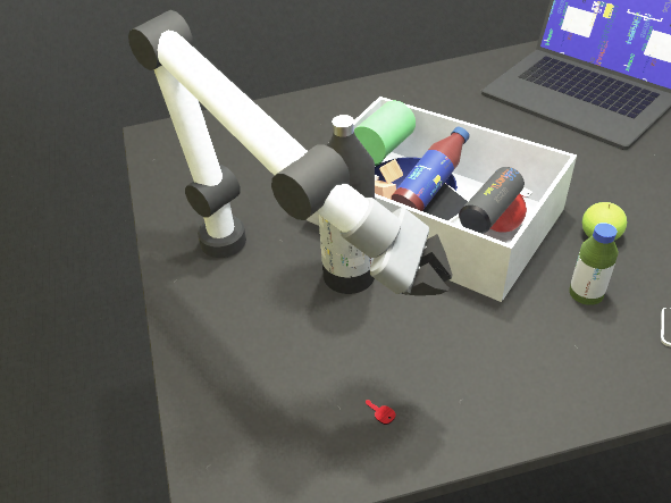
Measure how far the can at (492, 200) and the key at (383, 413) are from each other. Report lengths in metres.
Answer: 0.37 metres
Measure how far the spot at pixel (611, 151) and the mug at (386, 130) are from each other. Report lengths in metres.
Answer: 0.48 metres
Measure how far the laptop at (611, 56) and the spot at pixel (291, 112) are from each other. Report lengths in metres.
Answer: 0.70 metres
